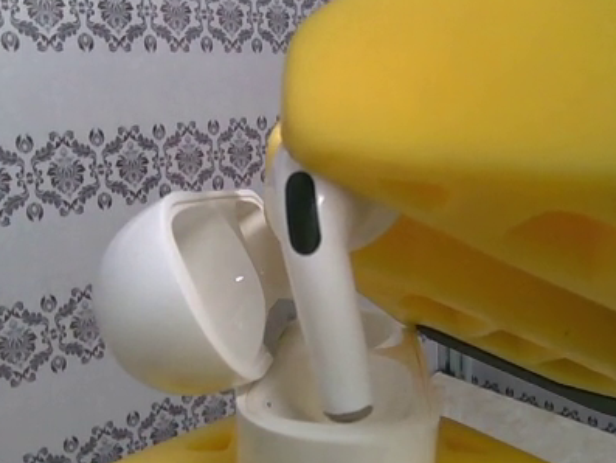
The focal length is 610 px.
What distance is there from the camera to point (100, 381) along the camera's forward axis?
1.848 ft

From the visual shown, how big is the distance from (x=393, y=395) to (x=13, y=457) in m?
0.548

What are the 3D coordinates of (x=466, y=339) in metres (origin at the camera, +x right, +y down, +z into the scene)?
(0.024, 0.017, 0.093)

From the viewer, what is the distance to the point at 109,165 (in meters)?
0.544

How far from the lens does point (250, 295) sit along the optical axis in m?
0.079

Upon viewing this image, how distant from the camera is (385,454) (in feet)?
0.187

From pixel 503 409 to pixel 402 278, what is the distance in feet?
2.437

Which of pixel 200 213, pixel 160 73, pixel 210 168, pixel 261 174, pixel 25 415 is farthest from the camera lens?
pixel 261 174

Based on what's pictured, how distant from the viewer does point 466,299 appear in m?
0.078

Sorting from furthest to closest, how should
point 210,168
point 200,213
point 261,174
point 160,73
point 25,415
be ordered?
point 261,174
point 210,168
point 160,73
point 25,415
point 200,213

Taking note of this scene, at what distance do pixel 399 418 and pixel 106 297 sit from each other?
0.106 ft

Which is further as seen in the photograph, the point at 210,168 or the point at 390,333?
the point at 210,168

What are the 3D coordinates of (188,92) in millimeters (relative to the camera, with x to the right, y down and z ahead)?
(-113, -132, 585)

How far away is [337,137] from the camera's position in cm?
5.3

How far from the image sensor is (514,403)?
761mm

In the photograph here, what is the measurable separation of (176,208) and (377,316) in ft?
0.127

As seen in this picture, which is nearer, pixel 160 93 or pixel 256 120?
pixel 160 93

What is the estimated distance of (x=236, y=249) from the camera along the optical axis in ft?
0.272

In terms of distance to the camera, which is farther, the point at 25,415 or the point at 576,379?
the point at 25,415

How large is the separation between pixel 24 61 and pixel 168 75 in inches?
4.97

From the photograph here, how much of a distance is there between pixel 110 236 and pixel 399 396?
1.709 ft

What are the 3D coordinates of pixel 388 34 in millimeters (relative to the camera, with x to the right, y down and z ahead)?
(7, -17, 52)

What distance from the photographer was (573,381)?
92mm
